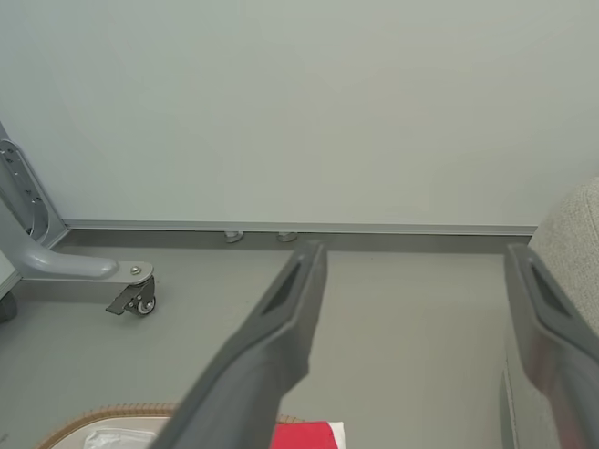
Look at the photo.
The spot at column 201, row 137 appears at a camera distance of 72.9 centimeters.
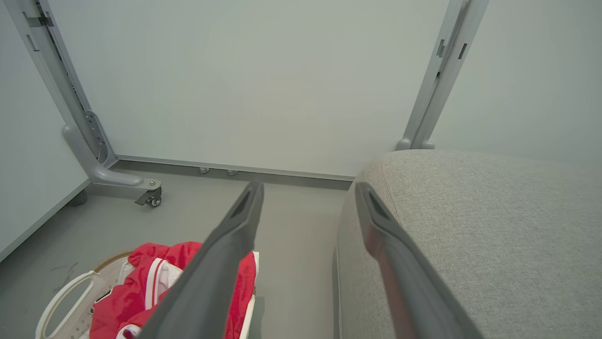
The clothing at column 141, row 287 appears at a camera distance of 36.8 centimeters.
